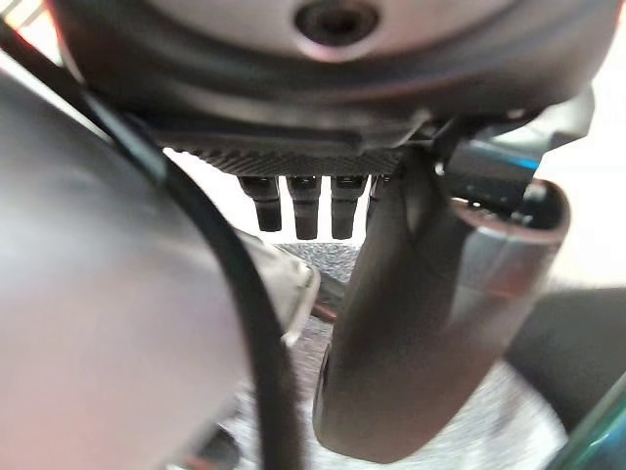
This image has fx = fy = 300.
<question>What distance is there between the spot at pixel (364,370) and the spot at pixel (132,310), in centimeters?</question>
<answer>8.3 centimeters.</answer>
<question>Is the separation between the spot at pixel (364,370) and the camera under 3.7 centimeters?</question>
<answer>No.</answer>
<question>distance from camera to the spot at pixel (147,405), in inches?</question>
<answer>4.5 inches.</answer>
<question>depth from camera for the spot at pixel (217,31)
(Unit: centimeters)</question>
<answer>4.2 centimeters.</answer>
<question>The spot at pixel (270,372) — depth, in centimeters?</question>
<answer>7.2 centimeters.</answer>
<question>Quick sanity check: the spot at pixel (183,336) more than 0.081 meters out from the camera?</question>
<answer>Yes.</answer>
